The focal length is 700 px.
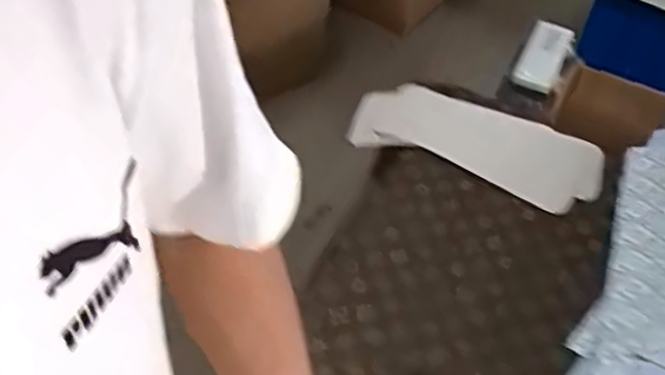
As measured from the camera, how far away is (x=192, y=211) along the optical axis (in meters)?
0.402

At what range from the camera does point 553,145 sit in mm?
977

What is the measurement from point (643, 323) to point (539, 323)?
12.5 cm

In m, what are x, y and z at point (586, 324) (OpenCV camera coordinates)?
(0.291, 0.157, 0.794)

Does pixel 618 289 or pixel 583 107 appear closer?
pixel 618 289

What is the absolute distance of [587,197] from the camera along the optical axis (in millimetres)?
934

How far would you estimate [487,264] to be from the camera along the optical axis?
0.851m

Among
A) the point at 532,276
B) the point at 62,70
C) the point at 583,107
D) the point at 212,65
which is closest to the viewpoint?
the point at 62,70

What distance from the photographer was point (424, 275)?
0.832 meters

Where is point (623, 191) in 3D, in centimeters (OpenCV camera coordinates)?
(37.4, 0.5, 89.0)

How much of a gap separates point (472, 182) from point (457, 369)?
0.288 m

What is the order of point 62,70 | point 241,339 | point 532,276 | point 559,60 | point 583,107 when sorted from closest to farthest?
point 62,70
point 241,339
point 532,276
point 559,60
point 583,107

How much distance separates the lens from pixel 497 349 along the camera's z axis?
0.769 m

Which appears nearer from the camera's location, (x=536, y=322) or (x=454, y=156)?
(x=536, y=322)

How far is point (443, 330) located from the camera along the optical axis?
77.5 centimetres

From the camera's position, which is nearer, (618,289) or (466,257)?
(618,289)

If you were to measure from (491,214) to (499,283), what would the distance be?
115 mm

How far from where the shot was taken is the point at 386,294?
0.812 m

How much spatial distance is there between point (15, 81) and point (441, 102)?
0.835m

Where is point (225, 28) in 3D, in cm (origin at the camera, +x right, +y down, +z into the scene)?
(-4.9, -7.3, 32.3)

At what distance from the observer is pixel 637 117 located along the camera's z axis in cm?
159.8

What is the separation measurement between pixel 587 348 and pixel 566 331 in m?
0.030

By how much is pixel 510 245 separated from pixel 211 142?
0.594m
